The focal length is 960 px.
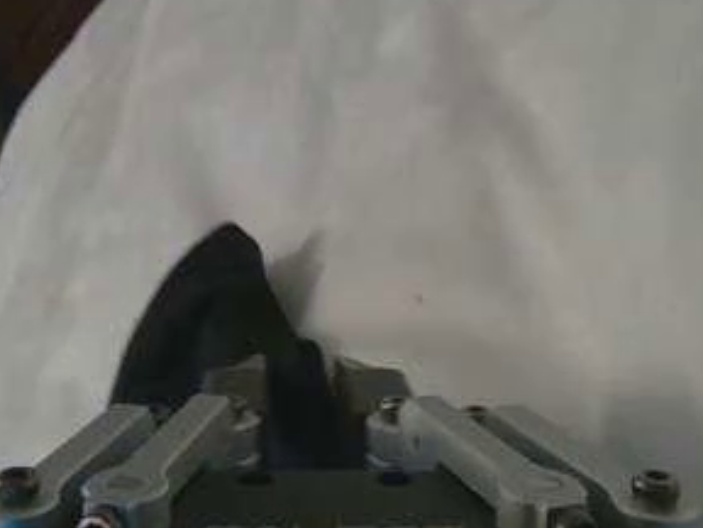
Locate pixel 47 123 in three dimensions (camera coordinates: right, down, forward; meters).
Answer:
(-0.370, -0.171, 1.126)

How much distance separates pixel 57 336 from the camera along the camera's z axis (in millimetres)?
545

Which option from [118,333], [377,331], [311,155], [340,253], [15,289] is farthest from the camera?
[15,289]

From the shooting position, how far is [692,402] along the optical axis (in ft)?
0.69

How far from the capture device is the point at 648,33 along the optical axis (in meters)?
0.27

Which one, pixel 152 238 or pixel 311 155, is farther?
pixel 152 238

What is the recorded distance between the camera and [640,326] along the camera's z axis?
0.758 ft

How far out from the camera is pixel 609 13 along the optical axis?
0.958ft

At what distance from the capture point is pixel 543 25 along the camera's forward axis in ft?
1.04

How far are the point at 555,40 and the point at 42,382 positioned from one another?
1.138ft

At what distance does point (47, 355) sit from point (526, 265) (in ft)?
1.15

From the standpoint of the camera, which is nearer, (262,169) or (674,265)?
(674,265)

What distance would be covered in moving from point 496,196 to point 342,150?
11.3 cm

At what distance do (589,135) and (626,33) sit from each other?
0.03 m

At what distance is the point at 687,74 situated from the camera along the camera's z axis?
251 millimetres

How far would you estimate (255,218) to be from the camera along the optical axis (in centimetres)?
42.6

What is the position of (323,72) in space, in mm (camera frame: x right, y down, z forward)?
(-14, -91, 449)

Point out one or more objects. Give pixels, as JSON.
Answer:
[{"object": "black fabric", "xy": [198, 316]}]
